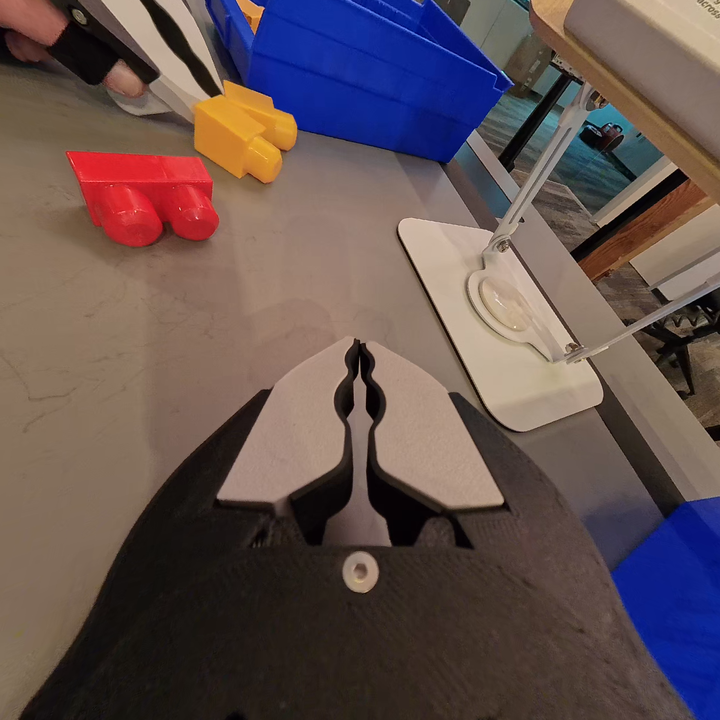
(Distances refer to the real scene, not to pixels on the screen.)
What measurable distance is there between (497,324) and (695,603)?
0.197 meters

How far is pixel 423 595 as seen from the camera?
4.7 centimetres

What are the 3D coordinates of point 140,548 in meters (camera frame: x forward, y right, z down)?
(0.056, -0.041, 0.035)

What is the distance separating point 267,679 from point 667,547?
27.8 centimetres

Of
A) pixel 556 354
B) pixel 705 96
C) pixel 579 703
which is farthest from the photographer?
pixel 556 354

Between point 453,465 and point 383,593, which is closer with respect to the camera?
point 383,593

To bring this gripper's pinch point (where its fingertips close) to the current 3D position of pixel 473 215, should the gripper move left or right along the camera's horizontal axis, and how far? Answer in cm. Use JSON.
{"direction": "right", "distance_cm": 14.3}

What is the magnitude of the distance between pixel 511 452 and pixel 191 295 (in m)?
0.178

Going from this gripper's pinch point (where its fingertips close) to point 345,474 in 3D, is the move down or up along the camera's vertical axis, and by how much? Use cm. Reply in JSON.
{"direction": "down", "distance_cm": 3.5}

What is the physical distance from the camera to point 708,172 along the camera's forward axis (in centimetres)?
14.4

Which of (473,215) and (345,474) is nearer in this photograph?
(345,474)

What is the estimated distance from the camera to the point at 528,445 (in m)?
0.225

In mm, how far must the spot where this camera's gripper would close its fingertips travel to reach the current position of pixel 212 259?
120

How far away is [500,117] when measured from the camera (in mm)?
3903

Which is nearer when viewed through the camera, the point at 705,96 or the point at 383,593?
the point at 383,593

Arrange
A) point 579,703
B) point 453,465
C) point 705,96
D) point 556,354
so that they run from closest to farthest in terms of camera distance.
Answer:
1. point 579,703
2. point 453,465
3. point 705,96
4. point 556,354

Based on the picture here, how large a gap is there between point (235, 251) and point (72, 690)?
205 mm

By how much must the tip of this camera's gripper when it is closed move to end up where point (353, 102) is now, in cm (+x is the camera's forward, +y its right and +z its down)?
(15.8, -0.7, -25.1)

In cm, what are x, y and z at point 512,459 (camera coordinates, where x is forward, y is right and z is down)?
(7.4, 3.8, 2.5)

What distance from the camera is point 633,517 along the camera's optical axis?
0.232 meters

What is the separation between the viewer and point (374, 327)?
0.724ft

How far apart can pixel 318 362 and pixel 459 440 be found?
55 millimetres

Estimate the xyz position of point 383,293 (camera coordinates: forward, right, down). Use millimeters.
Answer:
(242, 19, -53)

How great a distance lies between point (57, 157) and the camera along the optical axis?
18.3cm

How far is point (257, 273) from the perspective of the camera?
0.202 meters

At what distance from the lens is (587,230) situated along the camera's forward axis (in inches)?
122.74

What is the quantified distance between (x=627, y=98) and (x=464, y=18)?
617.0 centimetres
